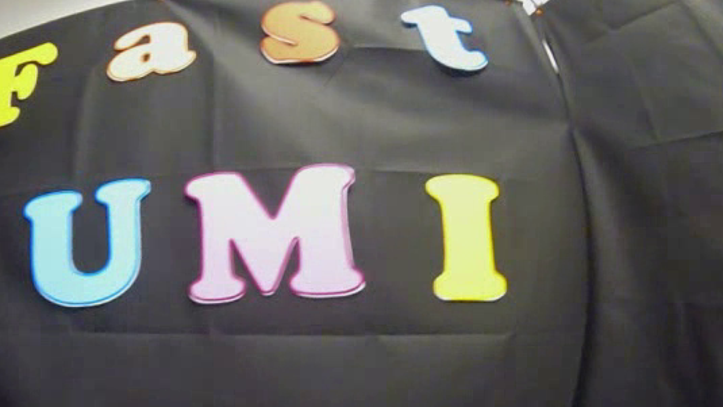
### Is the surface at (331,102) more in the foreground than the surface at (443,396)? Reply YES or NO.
NO.

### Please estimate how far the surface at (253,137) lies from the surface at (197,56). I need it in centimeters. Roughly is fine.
35 cm.

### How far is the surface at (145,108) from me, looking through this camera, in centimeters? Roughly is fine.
101 cm.

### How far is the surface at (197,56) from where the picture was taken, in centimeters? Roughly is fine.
108 cm.

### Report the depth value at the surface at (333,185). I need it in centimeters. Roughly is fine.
97 cm.

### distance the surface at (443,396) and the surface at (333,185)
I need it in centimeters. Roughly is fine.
56 cm.

